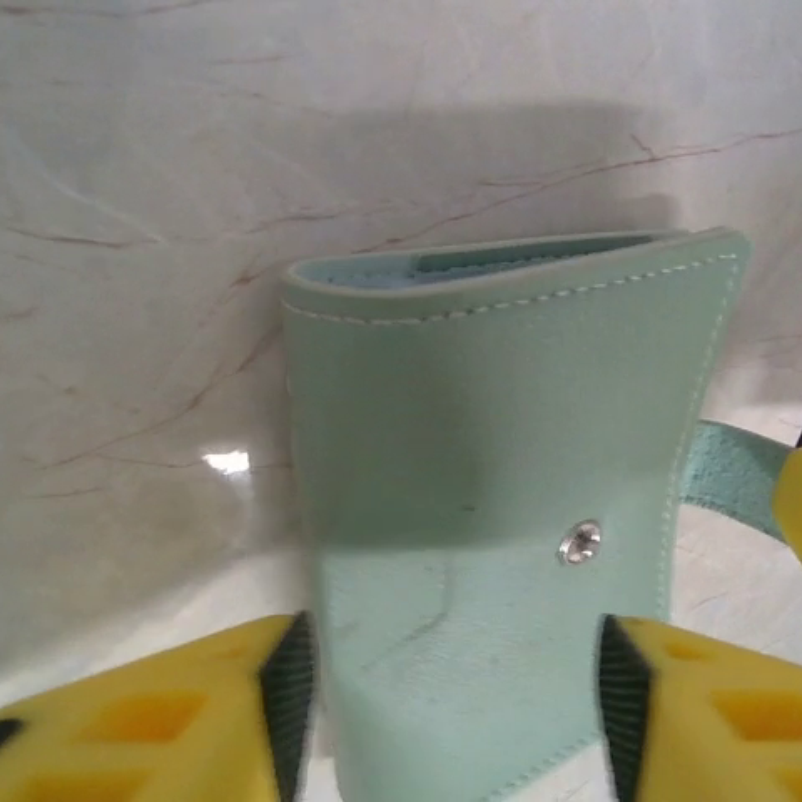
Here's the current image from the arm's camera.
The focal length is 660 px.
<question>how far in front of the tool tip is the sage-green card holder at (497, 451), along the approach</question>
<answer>About 14 mm</answer>
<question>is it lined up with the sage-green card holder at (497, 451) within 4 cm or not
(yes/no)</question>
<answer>Yes</answer>
